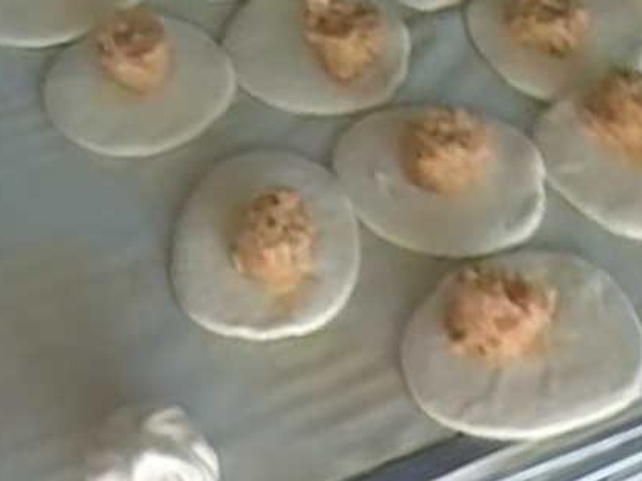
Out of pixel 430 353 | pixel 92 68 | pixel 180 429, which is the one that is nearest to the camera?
pixel 180 429

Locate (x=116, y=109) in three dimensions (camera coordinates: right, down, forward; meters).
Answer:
(-0.107, -0.069, 0.630)

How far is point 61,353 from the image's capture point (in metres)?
0.56

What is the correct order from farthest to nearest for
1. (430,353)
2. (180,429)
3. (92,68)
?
1. (92,68)
2. (430,353)
3. (180,429)

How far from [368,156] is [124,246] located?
0.422 ft

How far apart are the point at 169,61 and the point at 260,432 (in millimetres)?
209

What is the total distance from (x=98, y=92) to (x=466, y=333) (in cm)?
23.0

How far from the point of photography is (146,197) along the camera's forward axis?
60.2 cm

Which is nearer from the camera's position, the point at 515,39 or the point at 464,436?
the point at 464,436

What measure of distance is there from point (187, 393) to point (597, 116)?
0.24 metres

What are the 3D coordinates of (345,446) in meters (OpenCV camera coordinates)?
(0.010, 0.089, 0.539)

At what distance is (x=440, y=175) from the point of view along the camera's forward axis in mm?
587

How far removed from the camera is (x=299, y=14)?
24.81 inches

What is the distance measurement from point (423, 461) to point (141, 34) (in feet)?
0.85

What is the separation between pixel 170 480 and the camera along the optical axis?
0.49 meters

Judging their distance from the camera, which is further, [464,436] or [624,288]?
[624,288]

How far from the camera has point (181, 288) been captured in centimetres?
57.3

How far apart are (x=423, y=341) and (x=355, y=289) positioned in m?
0.04

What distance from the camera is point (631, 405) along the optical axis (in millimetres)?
556

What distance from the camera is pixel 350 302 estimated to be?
574 mm

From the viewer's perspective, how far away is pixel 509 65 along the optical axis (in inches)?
25.51

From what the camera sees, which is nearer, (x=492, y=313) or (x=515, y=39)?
(x=492, y=313)

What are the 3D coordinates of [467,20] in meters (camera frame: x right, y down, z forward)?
(0.079, -0.118, 0.662)
